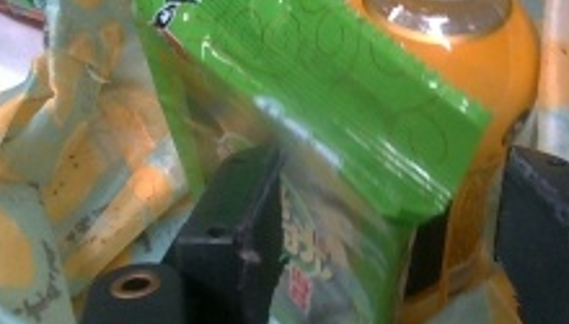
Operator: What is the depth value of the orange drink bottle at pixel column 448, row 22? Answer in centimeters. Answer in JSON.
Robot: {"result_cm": 12.9}
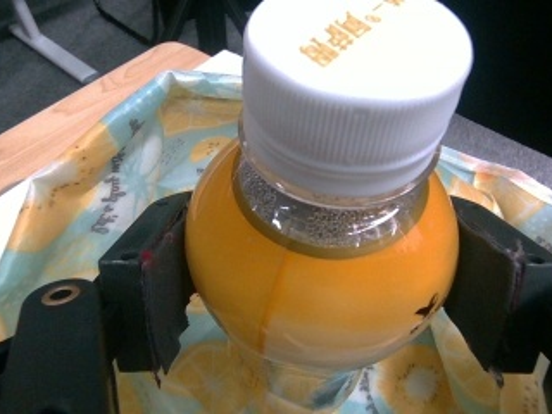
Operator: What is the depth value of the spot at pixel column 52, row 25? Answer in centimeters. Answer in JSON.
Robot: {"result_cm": 150.6}
